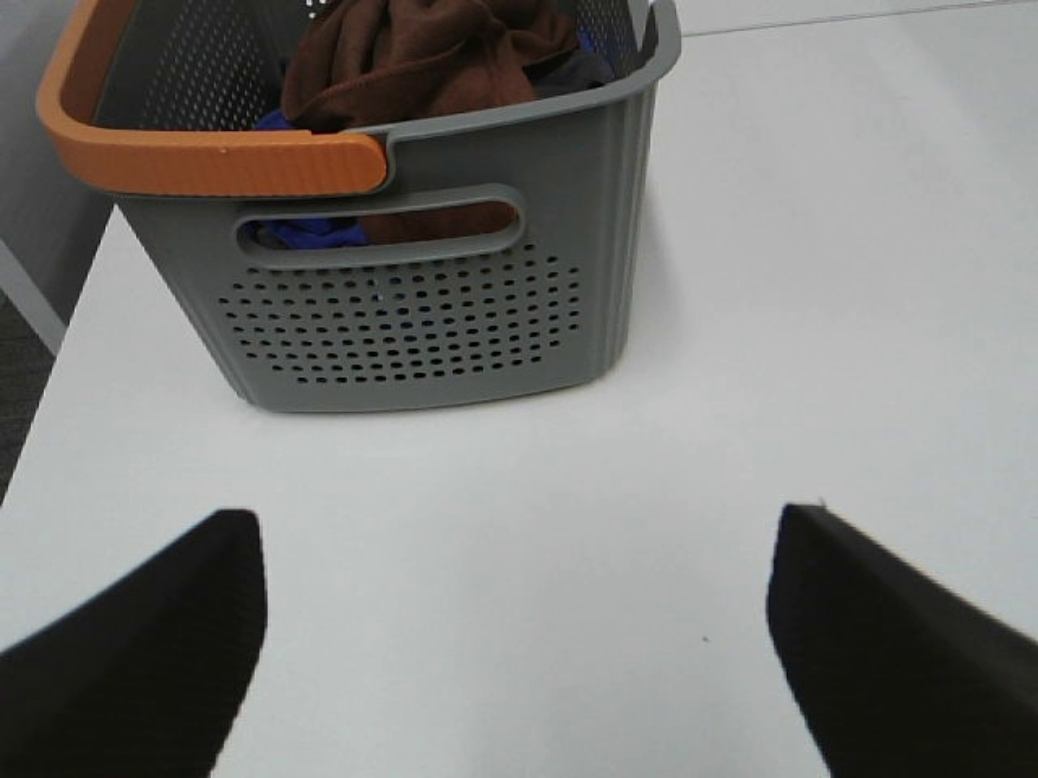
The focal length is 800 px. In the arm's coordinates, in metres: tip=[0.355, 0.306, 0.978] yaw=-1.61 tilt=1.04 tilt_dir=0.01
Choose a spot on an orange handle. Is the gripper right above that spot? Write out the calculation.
Orange handle: pixel (193, 154)
Going straight down, the gripper lands: below the picture
Gap right in the picture ≈ -0.125 m
Gap up in the picture ≈ 0.196 m
Picture right, in the arm's axes = (cos(yaw), sin(yaw)) = (cos(-1.61), sin(-1.61)) = (-0.039, -0.999)
Picture up, in the arm's axes = (-sin(yaw), cos(yaw)) = (0.999, -0.039)
Move = gap right * picture right + gap up * picture up = -0.125 * (-0.039, -0.999) + 0.196 * (0.999, -0.039) = (0.201, 0.117) m
Goal = tip + move = (0.355, 0.306) + (0.201, 0.117) = (0.556, 0.423) m
Length of the move = sqrt(0.201^2 + 0.117^2) = 0.233 m
Lined up (within 0.02 m)? 0.233 >= 0.02, so no
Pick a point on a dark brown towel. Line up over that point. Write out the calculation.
Dark brown towel: pixel (425, 57)
Going straight down, the gripper lands: below the picture
Gap right in the picture ≈ -0.054 m
Gap up in the picture ≈ 0.330 m
Picture right, in the arm's axes = (cos(yaw), sin(yaw)) = (cos(-1.61), sin(-1.61)) = (-0.039, -0.999)
Picture up, in the arm's axes = (-sin(yaw), cos(yaw)) = (0.999, -0.039)
Move = gap right * picture right + gap up * picture up = -0.054 * (-0.039, -0.999) + 0.330 * (0.999, -0.039) = (0.332, 0.041) m
Goal = tip + move = (0.355, 0.306) + (0.332, 0.041) = (0.687, 0.347) m
Length of the move = sqrt(0.332^2 + 0.041^2) = 0.335 m
Already lined up (within 0.02 m)? 0.335 >= 0.02, so no
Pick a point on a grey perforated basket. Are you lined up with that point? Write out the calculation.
Grey perforated basket: pixel (422, 308)
Going straight down, the gripper lands: below the picture
Gap right in the picture ≈ -0.054 m
Gap up in the picture ≈ 0.205 m
Picture right, in the arm's axes = (cos(yaw), sin(yaw)) = (cos(-1.61), sin(-1.61)) = (-0.039, -0.999)
Picture up, in the arm's axes = (-sin(yaw), cos(yaw)) = (0.999, -0.039)
Move = gap right * picture right + gap up * picture up = -0.054 * (-0.039, -0.999) + 0.205 * (0.999, -0.039) = (0.207, 0.046) m
Goal = tip + move = (0.355, 0.306) + (0.207, 0.046) = (0.562, 0.352) m
Length of the move = sqrt(0.207^2 + 0.046^2) = 0.212 m
Lined up (within 0.02 m)? 0.212 >= 0.02, so no
